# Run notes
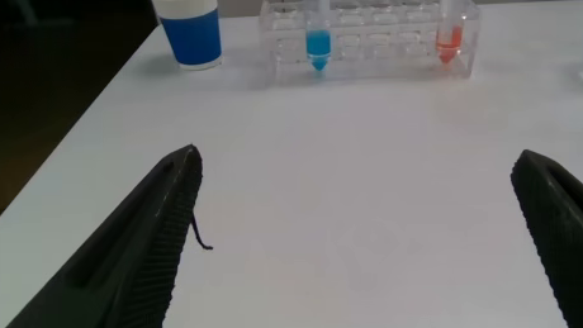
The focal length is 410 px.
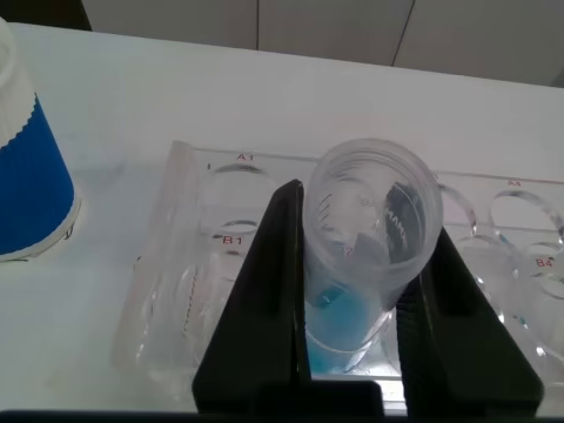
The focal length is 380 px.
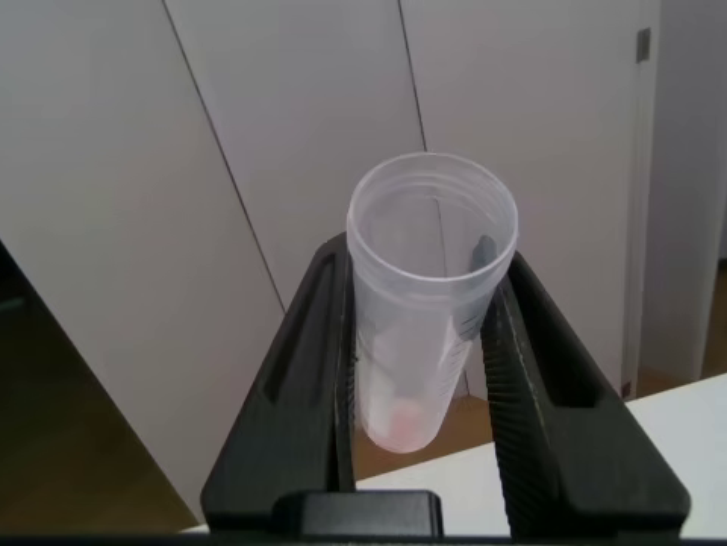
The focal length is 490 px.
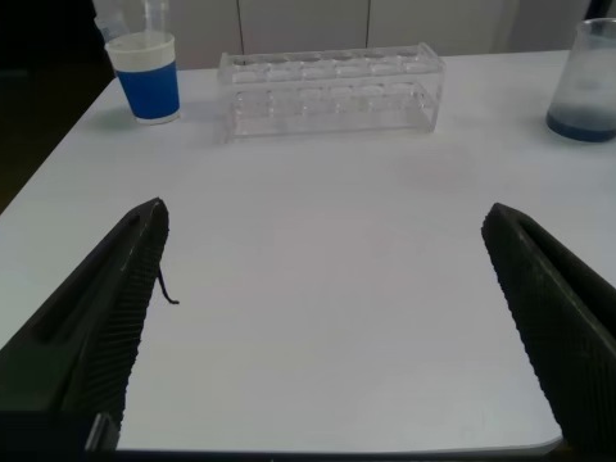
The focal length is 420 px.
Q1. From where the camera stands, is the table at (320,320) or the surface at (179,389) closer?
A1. The surface at (179,389)

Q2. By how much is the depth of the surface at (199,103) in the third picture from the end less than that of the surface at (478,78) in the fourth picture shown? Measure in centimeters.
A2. 33.6cm

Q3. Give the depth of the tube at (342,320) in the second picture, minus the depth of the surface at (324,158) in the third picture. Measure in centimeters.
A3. -88.6cm

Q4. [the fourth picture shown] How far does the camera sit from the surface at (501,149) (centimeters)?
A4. 44.3cm

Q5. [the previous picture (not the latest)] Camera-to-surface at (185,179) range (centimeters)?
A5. 93.3cm

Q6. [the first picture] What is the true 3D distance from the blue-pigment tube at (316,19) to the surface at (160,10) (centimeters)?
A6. 18.5cm

